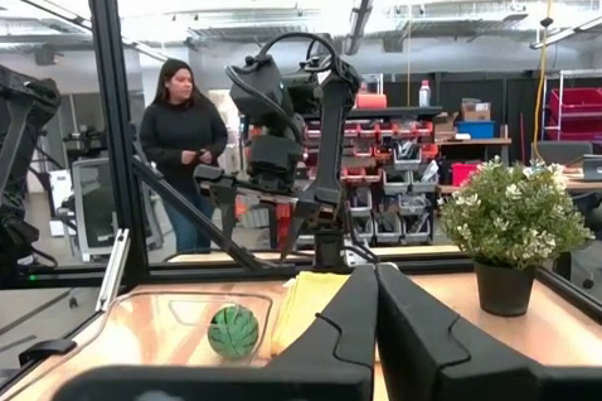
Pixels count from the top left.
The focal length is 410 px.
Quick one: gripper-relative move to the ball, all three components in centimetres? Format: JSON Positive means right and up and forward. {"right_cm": -12.6, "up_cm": -23.4, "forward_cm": 30.3}
